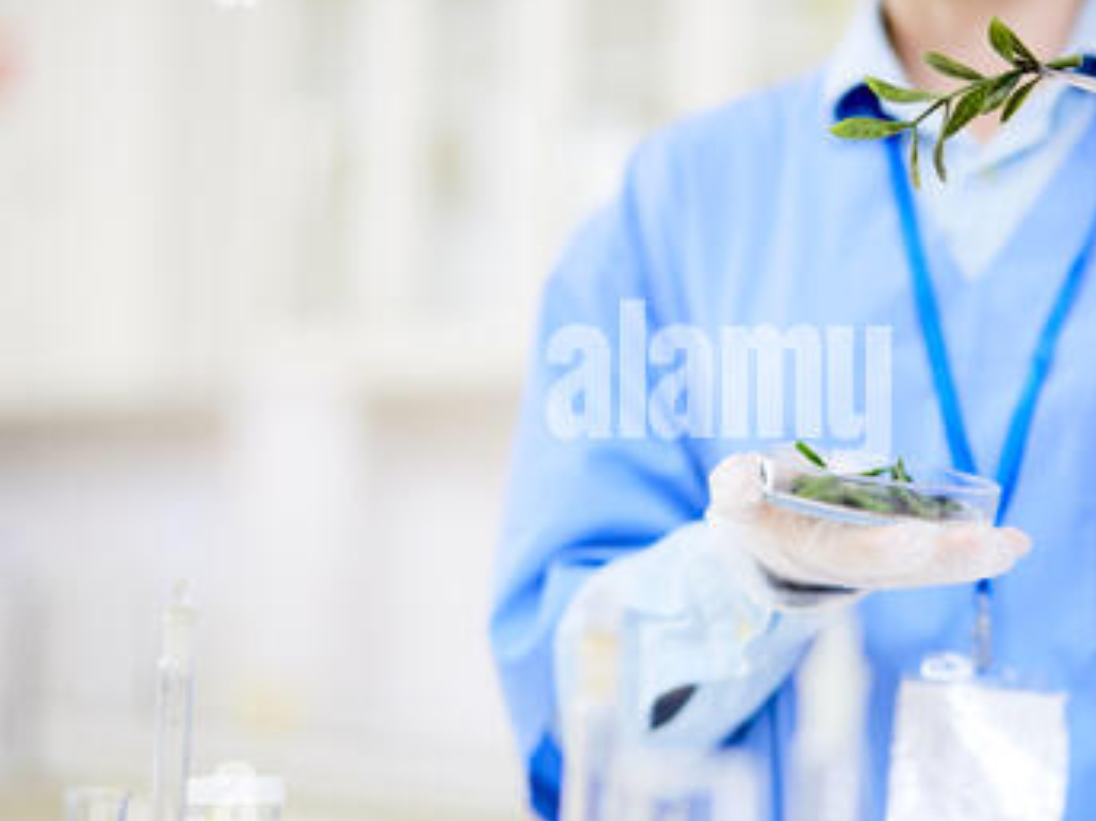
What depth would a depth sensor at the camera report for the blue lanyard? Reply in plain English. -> The camera is 1.31 meters from the blue lanyard.
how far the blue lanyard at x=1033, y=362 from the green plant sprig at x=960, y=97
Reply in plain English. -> Straight line: 0.21 meters.
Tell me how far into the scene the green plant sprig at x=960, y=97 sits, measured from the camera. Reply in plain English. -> Around 1.15 meters.
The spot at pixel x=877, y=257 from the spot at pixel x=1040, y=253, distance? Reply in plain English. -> They're about 0.10 meters apart.
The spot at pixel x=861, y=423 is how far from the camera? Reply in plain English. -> It's about 1.22 meters away.
